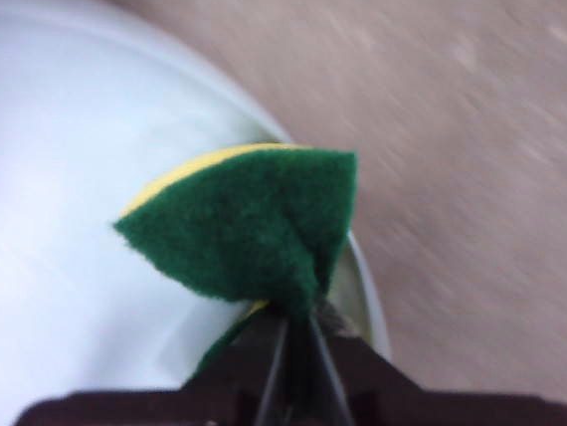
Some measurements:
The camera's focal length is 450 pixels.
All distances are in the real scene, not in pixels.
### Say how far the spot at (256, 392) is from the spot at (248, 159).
64 mm

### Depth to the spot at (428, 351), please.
259 mm

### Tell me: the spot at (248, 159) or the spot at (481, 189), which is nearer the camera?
the spot at (248, 159)

